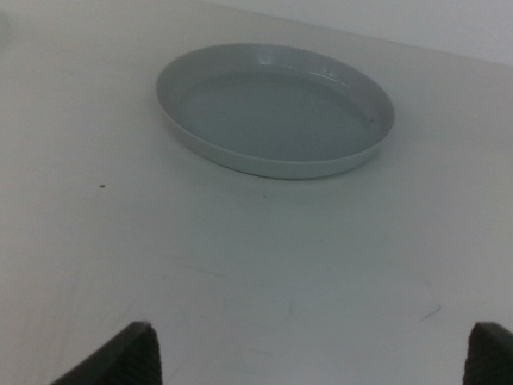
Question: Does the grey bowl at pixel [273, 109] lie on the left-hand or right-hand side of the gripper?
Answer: left

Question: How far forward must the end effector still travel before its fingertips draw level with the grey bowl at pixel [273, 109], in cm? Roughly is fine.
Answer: 34 cm

